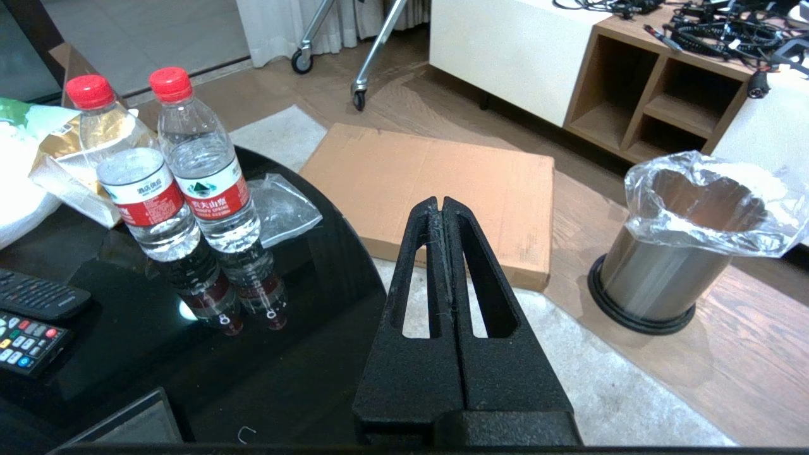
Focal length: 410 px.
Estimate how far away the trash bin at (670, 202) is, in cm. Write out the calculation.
True size ≈ 24.7 cm
Edges: (642, 163), (721, 271)
Size in the image = √((721 − 642)² + (271 − 163)²) = 134 px
Distance from the camera = focal length × true size / size in the image = 410 × 24.7 / 134 = 75.6 cm
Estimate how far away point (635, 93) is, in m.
1.339
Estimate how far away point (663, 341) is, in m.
0.900
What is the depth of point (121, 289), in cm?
45.2
